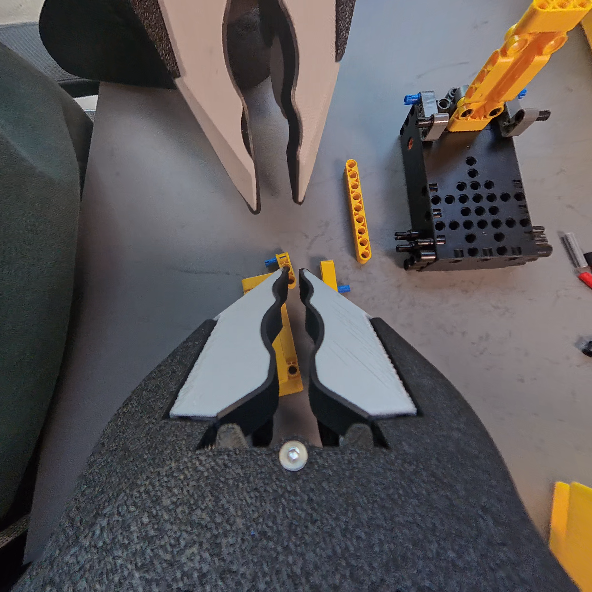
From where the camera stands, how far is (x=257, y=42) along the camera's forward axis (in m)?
0.176

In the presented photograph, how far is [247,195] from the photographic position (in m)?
0.138

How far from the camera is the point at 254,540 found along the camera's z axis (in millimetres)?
41

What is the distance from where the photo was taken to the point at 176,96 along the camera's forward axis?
7.41 inches

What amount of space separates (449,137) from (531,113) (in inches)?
1.52

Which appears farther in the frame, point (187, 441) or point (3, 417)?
point (3, 417)

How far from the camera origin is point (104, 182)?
0.176 m

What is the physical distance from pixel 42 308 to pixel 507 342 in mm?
267

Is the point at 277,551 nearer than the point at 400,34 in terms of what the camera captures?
Yes

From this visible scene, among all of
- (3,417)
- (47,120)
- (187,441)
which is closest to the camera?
(187,441)

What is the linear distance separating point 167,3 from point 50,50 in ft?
0.624

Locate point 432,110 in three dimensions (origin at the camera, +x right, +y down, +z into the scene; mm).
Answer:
(79, -108, 144)

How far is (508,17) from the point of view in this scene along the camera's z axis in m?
0.197

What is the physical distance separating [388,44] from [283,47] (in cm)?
14.3

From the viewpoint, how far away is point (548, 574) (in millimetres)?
41

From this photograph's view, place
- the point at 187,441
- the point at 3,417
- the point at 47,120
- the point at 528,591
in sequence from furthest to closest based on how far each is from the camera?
the point at 47,120 > the point at 3,417 > the point at 187,441 > the point at 528,591

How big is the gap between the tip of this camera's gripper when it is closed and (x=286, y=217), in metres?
0.044

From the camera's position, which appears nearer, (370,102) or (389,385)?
(389,385)

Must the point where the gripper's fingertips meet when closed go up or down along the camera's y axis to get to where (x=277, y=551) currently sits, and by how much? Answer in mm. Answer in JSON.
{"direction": "down", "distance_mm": 55}

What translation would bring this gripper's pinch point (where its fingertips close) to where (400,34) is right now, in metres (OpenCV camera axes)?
(0.083, -0.192, 0.044)

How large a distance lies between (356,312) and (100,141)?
221 millimetres

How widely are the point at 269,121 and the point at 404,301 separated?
161 millimetres

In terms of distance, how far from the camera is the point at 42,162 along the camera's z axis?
141mm

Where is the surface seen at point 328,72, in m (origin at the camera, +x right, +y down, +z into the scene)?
(0.015, -0.101, 0.112)

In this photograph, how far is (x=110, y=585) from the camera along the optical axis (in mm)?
37

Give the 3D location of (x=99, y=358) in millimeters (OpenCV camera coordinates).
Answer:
(-122, 39, 154)

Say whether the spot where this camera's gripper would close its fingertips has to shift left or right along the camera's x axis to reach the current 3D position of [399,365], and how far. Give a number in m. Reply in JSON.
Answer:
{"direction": "right", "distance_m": 0.032}
